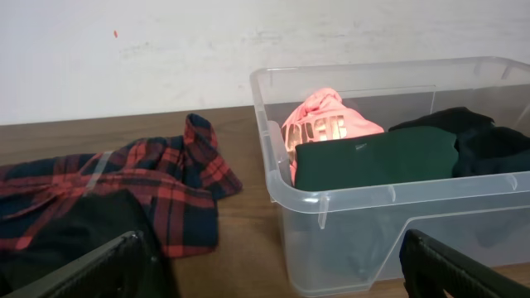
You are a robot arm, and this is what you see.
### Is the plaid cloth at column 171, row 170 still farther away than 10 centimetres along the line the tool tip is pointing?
Yep

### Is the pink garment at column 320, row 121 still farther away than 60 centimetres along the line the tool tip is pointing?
Nope

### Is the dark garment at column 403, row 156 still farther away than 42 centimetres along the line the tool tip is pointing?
Nope

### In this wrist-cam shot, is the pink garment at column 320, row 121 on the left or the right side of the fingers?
right

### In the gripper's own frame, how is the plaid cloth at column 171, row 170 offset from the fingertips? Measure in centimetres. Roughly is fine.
12 left / 10 down / 22 forward

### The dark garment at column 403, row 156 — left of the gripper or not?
Nope

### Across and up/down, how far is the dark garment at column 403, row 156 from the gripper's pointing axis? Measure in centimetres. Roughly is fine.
14 right / 6 down

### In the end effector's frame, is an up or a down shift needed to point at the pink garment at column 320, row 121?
down

